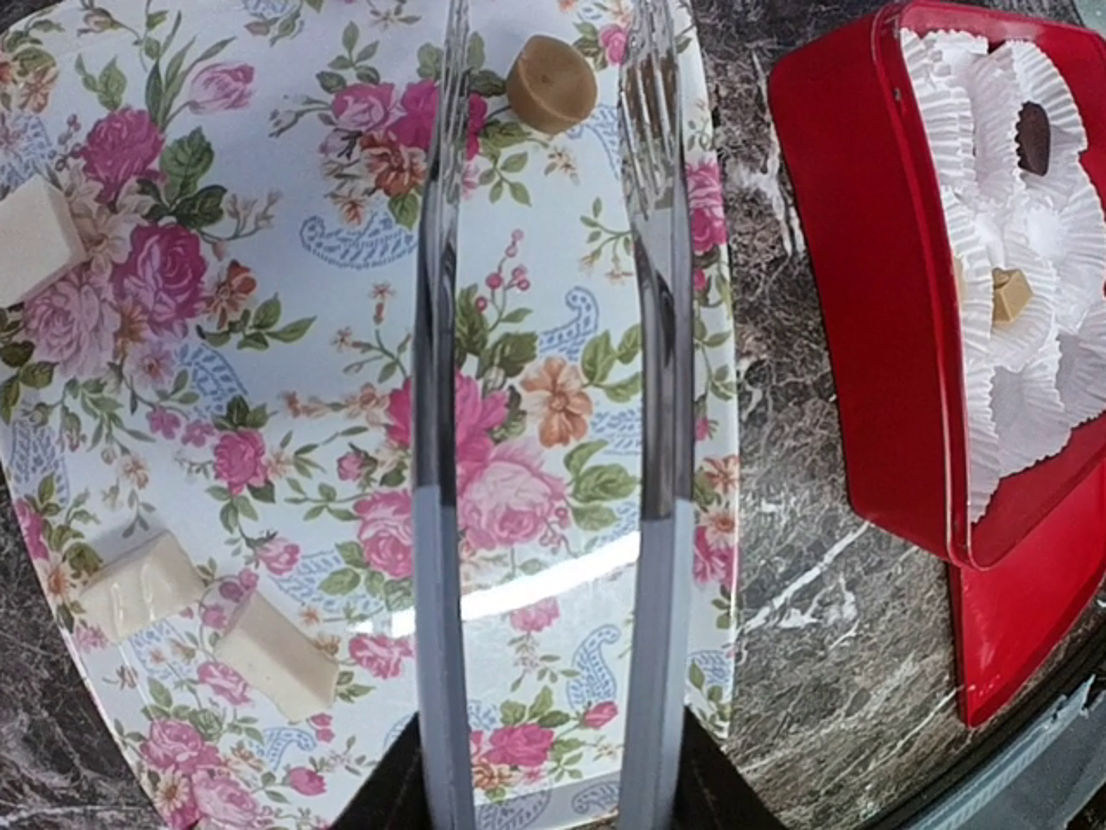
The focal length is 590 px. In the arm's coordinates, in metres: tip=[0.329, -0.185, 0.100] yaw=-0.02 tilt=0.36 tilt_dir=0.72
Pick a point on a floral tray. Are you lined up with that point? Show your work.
Floral tray: at (261, 396)
Spot straight below the gripper: (475, 555)
Error right in the image ≈ -0.057 m
Error up in the image ≈ 0.050 m
Image right, in the arm's axes = (cos(yaw), sin(yaw)) = (cos(-0.02), sin(-0.02)) = (1.000, -0.020)
Image up, in the arm's axes = (-sin(yaw), cos(yaw)) = (0.020, 1.000)
Move = error right × image right + error up × image up = -0.057 × (1.000, -0.020) + 0.050 × (0.020, 1.000) = (-0.056, 0.051) m
New position = tip + move = (0.329, -0.185) + (-0.056, 0.051) = (0.273, -0.134) m
Length of the move = √((-0.056)² + 0.051²) = 0.076 m
Lined up (within 0.02 m)? 0.076 ≥ 0.02, so no
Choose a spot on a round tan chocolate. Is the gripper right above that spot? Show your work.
Round tan chocolate: at (553, 82)
Spot straight below the gripper: (475, 555)
Error right in the image ≈ 0.020 m
Error up in the image ≈ 0.128 m
Image right, in the arm's axes = (cos(yaw), sin(yaw)) = (cos(-0.02), sin(-0.02)) = (1.000, -0.020)
Image up, in the arm's axes = (-sin(yaw), cos(yaw)) = (0.020, 1.000)
Move = error right × image right + error up × image up = 0.020 × (1.000, -0.020) + 0.128 × (0.020, 1.000) = (0.023, 0.128) m
New position = tip + move = (0.329, -0.185) + (0.023, 0.128) = (0.352, -0.057) m
Length of the move = √(0.023² + 0.128²) = 0.130 m
Lined up (within 0.02 m)? 0.130 ≥ 0.02, so no
